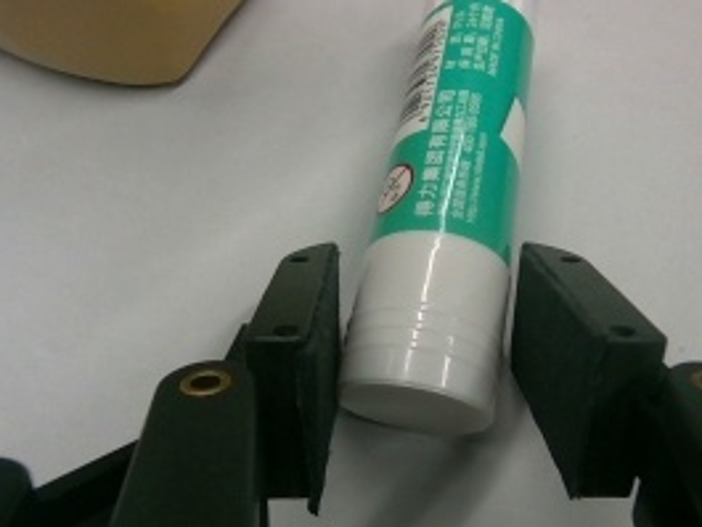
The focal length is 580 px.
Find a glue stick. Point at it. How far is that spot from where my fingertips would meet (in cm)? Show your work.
Where the fingertips would meet: pixel (413, 293), depth ≈ 10.8 cm
Glue stick: pixel (422, 356), depth ≈ 8.7 cm
Ahead = object depth − fingertip depth = 8.7 − 10.8 = -2.1 cm
Right of the fingertips ≈ 0.0 cm
Down from the fingertips ≈ 1.0 cm
Distance = √(ahead² + right² + down²) = √((-2.1)² + 0.0² + 1.0²) = 2.3 cm
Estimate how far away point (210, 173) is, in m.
0.12
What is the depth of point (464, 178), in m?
0.10
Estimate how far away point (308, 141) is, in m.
0.13
